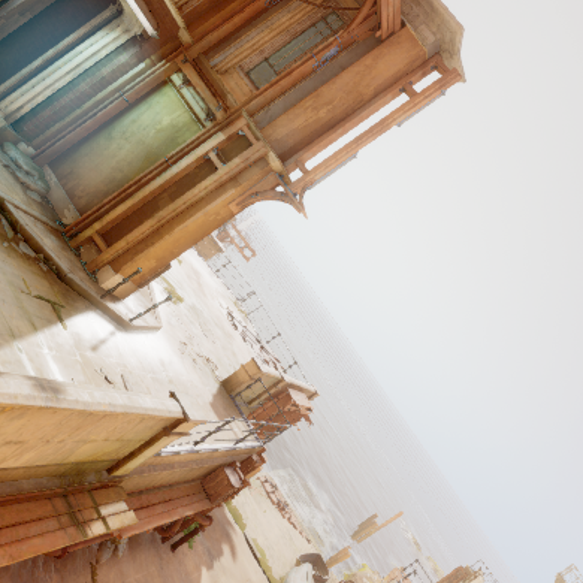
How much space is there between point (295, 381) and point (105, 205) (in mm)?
9215

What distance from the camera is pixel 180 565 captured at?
11.9 metres

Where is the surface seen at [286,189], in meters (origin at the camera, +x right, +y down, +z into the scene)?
(-0.03, -2.04, 10.34)

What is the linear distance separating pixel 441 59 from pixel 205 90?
5.02 meters

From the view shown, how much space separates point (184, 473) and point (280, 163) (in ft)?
21.9

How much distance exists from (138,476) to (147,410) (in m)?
2.54

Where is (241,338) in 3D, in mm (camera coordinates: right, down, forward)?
(-1990, 2114, 20558)

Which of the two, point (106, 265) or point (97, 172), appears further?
point (97, 172)

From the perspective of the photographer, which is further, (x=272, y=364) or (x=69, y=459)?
(x=272, y=364)

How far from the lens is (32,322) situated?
782cm

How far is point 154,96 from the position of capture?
37.8ft

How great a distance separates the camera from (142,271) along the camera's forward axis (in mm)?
10967

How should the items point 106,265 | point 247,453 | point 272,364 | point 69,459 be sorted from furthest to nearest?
1. point 272,364
2. point 247,453
3. point 106,265
4. point 69,459

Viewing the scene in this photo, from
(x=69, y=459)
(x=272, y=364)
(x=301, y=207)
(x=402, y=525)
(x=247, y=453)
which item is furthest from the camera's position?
(x=402, y=525)

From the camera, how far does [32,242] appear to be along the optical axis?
31.2 feet

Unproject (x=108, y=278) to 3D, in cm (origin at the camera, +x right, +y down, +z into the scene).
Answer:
(-371, -17, 1064)

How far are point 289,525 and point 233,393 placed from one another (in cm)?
1846

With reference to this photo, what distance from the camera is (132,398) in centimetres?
611

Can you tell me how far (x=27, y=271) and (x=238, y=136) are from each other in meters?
4.79

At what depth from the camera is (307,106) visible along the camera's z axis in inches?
421

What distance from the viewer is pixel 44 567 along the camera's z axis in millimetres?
7518

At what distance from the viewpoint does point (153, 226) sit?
1050 cm

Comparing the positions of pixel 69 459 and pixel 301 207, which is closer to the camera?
pixel 69 459
